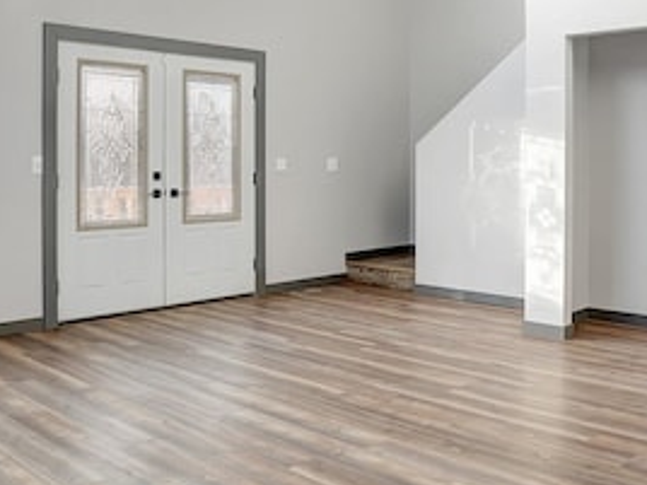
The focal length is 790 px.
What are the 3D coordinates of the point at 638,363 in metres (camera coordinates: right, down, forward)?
(1.91, 0.72, 4.83)

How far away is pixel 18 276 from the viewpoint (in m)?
5.75

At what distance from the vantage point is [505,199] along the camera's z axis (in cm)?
652

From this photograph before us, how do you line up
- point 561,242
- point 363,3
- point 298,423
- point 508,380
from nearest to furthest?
point 298,423 < point 508,380 < point 561,242 < point 363,3

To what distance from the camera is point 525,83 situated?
6070mm

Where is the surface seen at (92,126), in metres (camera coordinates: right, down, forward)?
(-1.79, -0.91, 6.09)

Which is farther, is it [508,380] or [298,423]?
[508,380]

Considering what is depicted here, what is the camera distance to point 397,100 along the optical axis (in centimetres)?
865

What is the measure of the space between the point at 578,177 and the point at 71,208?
376cm

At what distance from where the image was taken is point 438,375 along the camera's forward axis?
462 cm

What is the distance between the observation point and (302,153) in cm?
763

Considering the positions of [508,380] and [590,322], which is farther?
[590,322]

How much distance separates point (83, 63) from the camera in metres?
5.96

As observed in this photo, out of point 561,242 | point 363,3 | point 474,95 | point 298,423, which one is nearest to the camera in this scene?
point 298,423

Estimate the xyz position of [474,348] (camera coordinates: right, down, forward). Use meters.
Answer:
(0.99, 0.68, 5.24)

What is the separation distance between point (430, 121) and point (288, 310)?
125 inches

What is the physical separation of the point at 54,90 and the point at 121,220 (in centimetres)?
116

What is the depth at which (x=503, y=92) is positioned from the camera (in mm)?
6480

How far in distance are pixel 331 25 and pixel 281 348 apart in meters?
3.86

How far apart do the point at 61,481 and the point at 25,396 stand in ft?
4.04

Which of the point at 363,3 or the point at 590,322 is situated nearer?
the point at 590,322

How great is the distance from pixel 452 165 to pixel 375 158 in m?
1.66

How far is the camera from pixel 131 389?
14.4ft
